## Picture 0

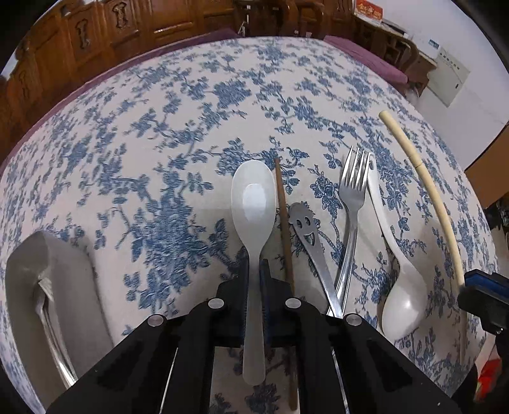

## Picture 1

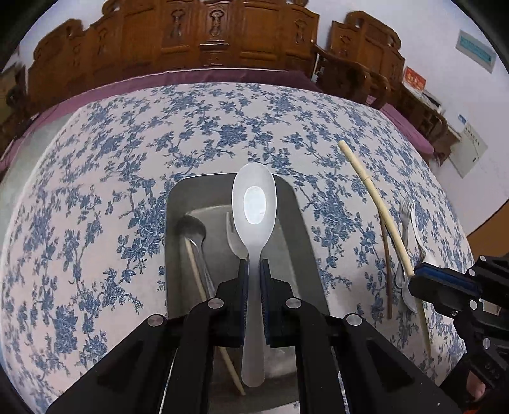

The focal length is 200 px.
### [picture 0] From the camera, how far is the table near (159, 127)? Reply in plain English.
Roughly 0.187 m from the viewpoint.

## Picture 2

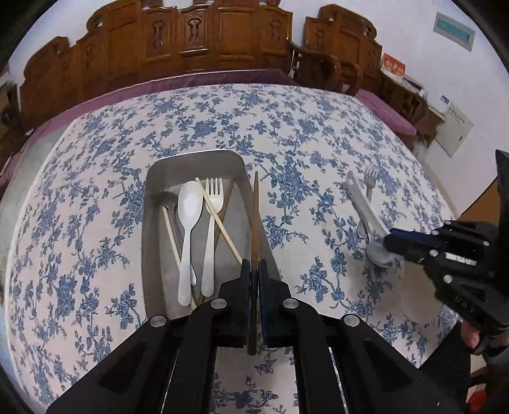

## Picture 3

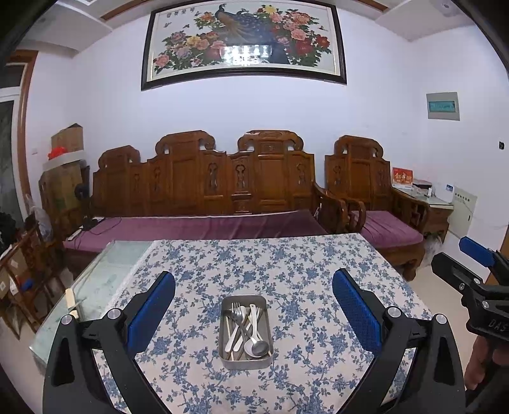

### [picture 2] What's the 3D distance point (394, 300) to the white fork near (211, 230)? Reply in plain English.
Around 0.272 m.

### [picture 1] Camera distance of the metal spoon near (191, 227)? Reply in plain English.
I'd estimate 0.206 m.

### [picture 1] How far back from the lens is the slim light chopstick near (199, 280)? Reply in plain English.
About 0.180 m from the camera.

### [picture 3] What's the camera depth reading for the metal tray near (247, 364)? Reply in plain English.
Maybe 0.335 m.

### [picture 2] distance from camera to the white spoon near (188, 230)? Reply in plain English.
Maybe 0.228 m.

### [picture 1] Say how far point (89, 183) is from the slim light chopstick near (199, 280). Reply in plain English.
Approximately 0.235 m.

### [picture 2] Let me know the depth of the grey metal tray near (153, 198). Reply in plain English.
The grey metal tray near (153, 198) sits about 0.222 m away.

